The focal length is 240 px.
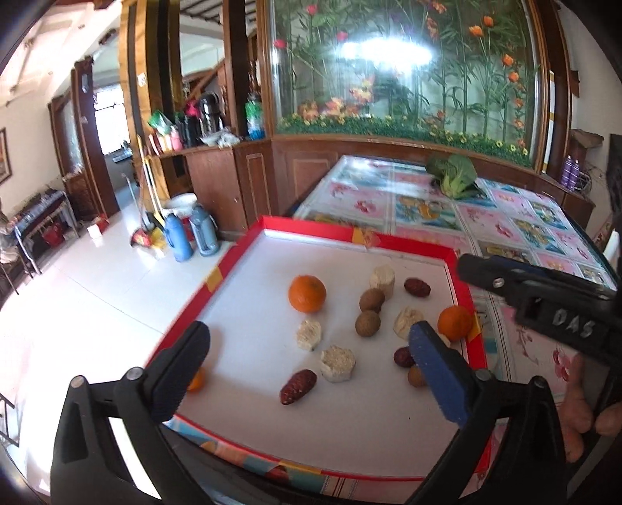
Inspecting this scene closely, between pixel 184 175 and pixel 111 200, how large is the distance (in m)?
1.761

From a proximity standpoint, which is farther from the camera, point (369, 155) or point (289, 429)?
point (369, 155)

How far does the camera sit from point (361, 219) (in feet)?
1.247

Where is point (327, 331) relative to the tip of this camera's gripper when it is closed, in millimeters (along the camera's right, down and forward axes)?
(17, 31, 72)

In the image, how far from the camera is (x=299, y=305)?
0.663 feet

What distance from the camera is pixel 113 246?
5.989 ft

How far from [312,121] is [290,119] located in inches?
5.81

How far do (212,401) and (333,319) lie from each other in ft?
0.419

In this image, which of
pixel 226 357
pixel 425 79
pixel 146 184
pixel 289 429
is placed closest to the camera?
pixel 289 429

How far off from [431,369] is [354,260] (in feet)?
0.686

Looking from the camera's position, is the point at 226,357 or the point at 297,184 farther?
the point at 297,184

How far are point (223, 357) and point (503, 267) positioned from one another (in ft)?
0.687

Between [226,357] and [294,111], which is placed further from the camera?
[294,111]

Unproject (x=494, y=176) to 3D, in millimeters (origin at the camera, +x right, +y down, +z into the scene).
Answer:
(1099, -473, 1035)

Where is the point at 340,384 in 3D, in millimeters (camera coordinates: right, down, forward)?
(24, 97, 162)

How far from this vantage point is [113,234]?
79.88 inches

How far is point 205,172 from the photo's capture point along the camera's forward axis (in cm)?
140.7

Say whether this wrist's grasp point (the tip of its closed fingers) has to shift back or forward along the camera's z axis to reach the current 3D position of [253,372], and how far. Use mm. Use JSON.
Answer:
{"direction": "forward", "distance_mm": 39}

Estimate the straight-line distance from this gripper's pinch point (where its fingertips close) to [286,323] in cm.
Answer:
8.6

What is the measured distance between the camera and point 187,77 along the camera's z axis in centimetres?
354.4

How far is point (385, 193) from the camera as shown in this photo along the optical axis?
18.56 inches

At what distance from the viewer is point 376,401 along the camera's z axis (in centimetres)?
14.9

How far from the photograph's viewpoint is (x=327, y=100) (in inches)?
45.92

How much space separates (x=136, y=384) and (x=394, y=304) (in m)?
0.223

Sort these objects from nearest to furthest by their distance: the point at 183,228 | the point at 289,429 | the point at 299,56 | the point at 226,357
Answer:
the point at 289,429, the point at 226,357, the point at 299,56, the point at 183,228

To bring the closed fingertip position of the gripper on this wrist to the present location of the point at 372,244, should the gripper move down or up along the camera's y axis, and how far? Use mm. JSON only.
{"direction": "up", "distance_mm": 49}

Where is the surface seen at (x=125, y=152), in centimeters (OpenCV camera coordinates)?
(-317.4, -179.2, 294.8)
